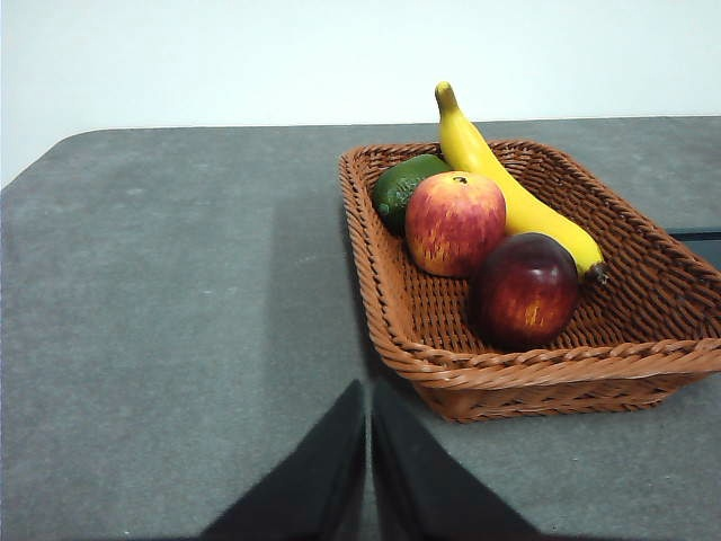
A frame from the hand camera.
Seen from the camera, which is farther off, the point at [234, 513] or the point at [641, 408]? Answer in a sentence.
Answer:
Of the point at [234, 513] and the point at [641, 408], the camera is farther from the point at [641, 408].
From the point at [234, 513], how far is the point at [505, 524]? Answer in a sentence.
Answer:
The vector from the point at [234, 513] to the point at [505, 524] has a length of 1.5 inches.
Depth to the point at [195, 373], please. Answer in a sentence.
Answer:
Relative to the camera, the point at [195, 373] sits at a depth of 11.7 inches.
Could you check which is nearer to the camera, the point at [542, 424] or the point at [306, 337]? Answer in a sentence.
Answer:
Comparing the point at [542, 424] and the point at [306, 337], the smaller distance from the camera belongs to the point at [542, 424].
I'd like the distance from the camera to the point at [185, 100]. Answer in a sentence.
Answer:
The camera is separated from the point at [185, 100] by 26.8 inches.
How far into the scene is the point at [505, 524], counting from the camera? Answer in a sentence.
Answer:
Relative to the camera, the point at [505, 524] sits at a depth of 2.7 inches.
